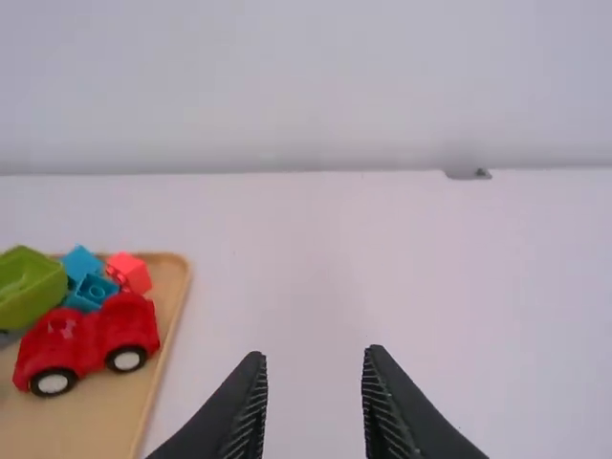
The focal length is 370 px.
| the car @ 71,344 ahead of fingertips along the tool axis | 13 centimetres. |
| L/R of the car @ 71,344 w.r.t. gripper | Left. |
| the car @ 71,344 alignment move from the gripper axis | 18 centimetres to the left, 12 centimetres down. |
